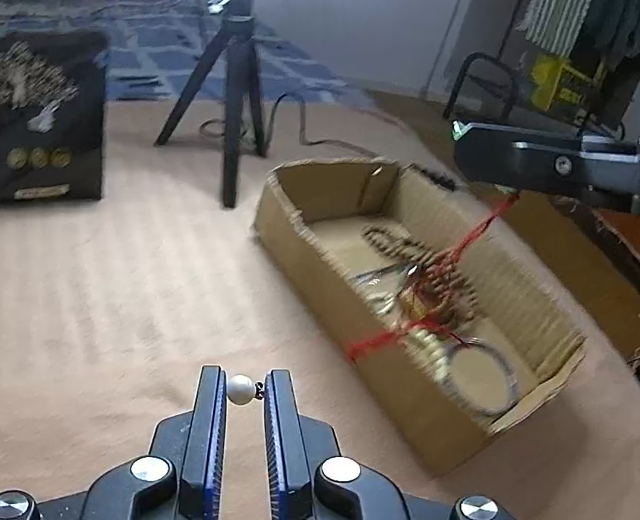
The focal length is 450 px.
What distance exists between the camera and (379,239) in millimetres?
433

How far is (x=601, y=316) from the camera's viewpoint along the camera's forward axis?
116.9 cm

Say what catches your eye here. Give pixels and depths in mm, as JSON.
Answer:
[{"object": "open cardboard box", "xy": [292, 238], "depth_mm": 327}, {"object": "small black tripod", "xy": [233, 99], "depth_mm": 392}, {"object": "small white pearl bead", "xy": [239, 390], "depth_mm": 121}]

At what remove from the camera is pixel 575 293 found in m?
1.216

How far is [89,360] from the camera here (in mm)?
246

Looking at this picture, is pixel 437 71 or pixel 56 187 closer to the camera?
pixel 56 187

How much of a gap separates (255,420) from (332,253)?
0.583ft

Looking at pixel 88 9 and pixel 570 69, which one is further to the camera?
pixel 570 69

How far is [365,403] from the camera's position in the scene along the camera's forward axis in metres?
0.289

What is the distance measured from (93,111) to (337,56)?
68.79 inches

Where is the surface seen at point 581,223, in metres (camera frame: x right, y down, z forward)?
(1.061, -0.148, 1.596)

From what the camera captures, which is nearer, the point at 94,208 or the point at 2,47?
the point at 2,47

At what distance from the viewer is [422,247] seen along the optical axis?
44.0 cm

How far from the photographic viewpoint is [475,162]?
0.130 metres

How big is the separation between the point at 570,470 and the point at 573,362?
0.090 meters

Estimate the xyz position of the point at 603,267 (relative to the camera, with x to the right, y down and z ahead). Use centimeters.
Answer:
(104.4, 2.3, 141.4)

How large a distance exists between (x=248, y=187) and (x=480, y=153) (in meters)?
0.348

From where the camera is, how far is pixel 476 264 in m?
0.401
